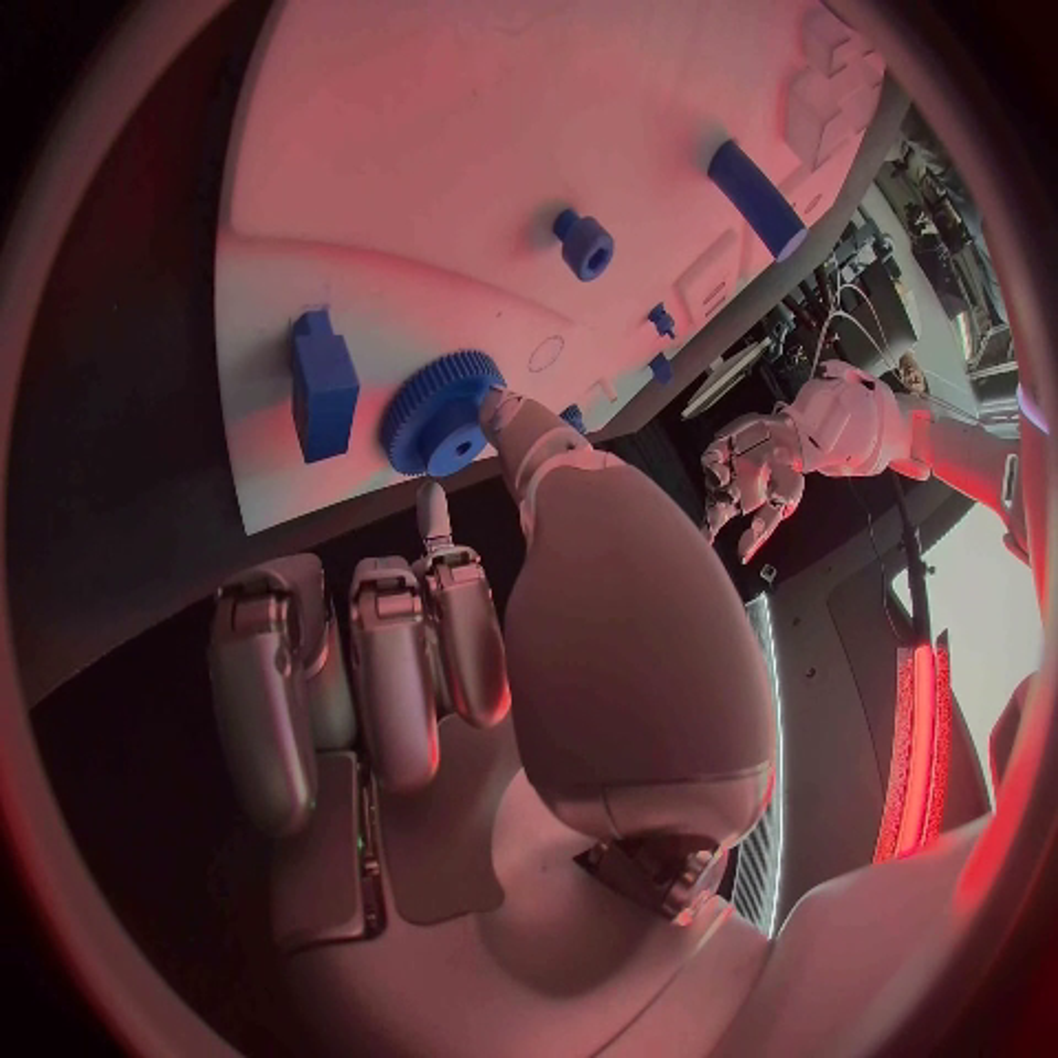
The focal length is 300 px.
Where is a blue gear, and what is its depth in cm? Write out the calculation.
Location: (430, 428)
Endpoints: (404, 472), (484, 353)
Size in pixels = √((484 - 404)² + (472 - 353)²) = 143 px
Real size ≈ 5.6 cm
Distance from the camera = focal length · real size / size in pixels = 300 · 5.6 / 143 = 11.7 cm
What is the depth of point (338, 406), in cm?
6.0
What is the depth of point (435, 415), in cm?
11.6
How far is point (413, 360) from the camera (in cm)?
10.0
